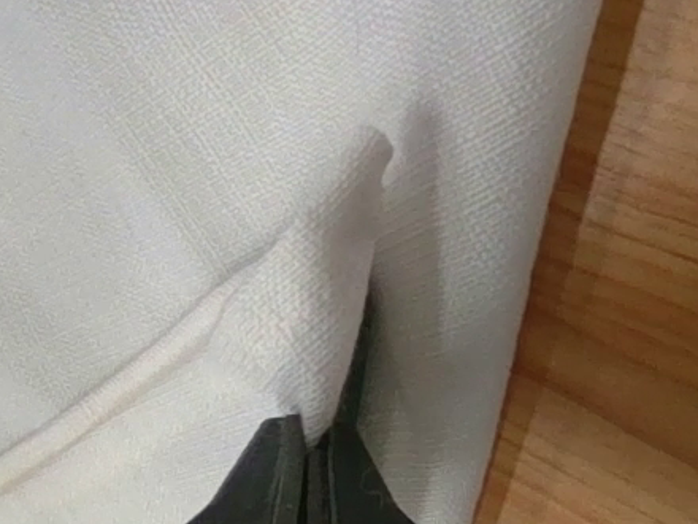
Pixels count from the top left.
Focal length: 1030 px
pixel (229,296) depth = 7 in.
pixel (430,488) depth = 6 in.
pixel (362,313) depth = 6 in.
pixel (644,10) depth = 5 in.
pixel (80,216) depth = 7 in.
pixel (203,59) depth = 6 in.
